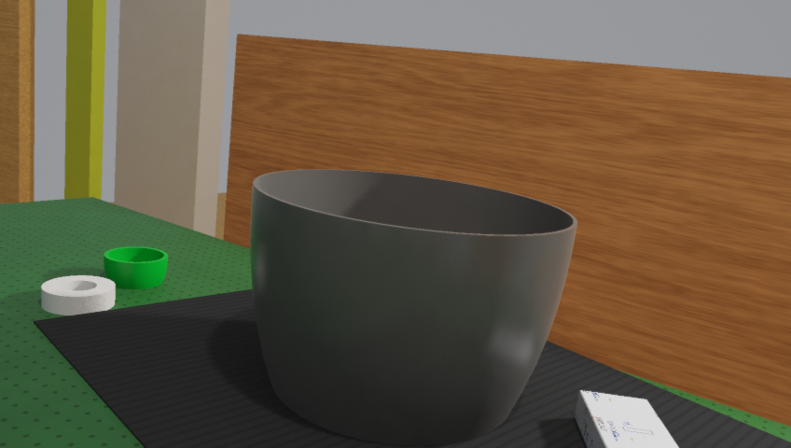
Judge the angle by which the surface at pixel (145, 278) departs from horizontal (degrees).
81°
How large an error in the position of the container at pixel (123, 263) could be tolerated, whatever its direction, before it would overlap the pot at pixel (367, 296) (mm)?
195mm
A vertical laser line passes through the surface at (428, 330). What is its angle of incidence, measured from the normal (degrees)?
85°
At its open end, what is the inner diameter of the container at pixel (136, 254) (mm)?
58mm
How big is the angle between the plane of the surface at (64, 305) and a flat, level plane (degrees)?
90°
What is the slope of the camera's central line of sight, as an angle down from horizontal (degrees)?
12°
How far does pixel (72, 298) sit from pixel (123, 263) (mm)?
87mm
